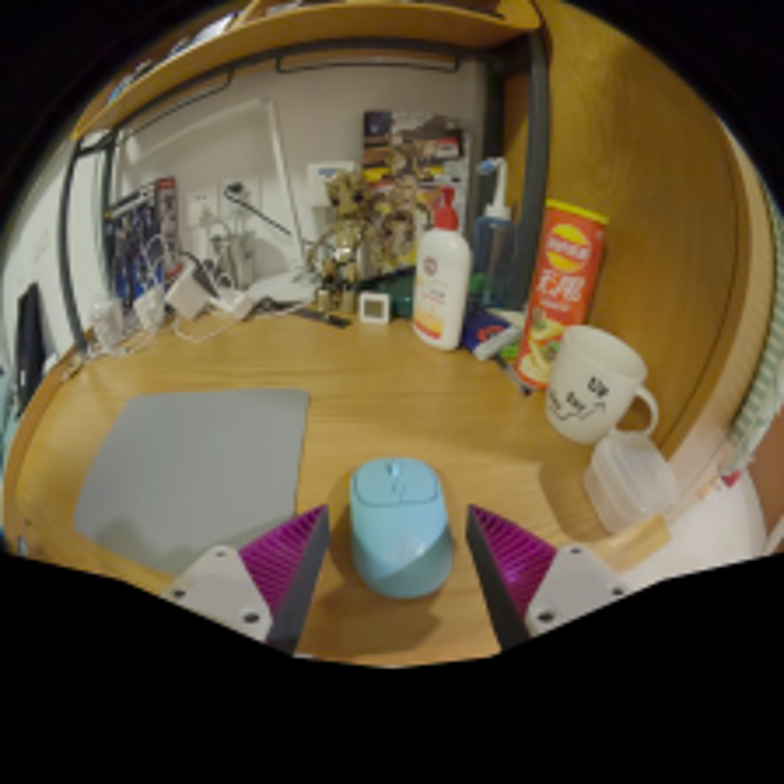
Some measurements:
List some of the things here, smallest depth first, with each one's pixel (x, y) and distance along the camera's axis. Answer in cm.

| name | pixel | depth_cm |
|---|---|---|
| clear plastic container | [628, 481] | 17.4 |
| blue computer mouse | [397, 509] | 18.0 |
| gray mouse pad | [176, 477] | 21.4 |
| white mug | [593, 376] | 21.7 |
| red chip can | [565, 274] | 24.7 |
| white pump bottle | [446, 257] | 31.6 |
| blue pump bottle | [495, 229] | 39.2 |
| small white square device | [376, 306] | 43.1 |
| white power adapter | [232, 302] | 43.4 |
| white power adapter | [187, 295] | 43.8 |
| white power adapter | [148, 306] | 43.9 |
| gold robot figurine | [334, 253] | 50.8 |

